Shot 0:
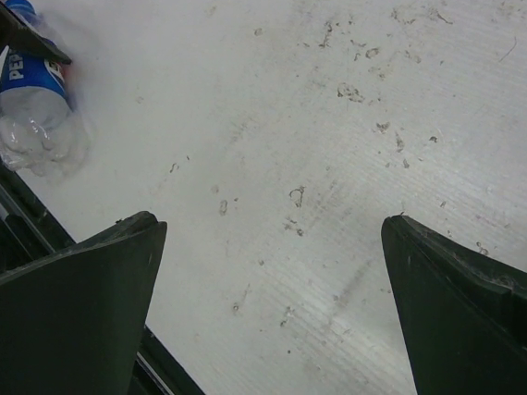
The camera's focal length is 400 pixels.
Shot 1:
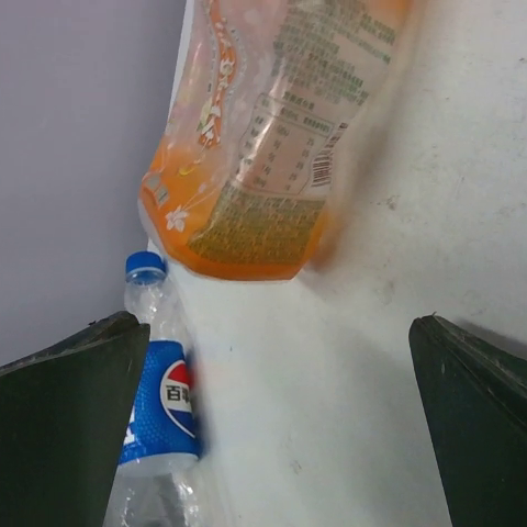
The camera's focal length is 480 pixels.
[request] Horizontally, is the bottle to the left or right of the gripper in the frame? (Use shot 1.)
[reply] left
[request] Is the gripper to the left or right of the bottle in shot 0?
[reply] right
